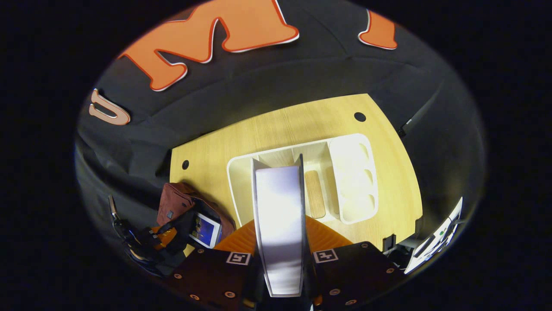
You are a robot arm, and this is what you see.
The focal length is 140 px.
Relative to the camera, the spot at (382, 218) sits at a depth of 13.5 inches.
Checking the spot at (333, 99) against the spot at (236, 73), the one with less depth is the spot at (236, 73).
The spot at (340, 133) has a depth from the camera of 19.4 inches.
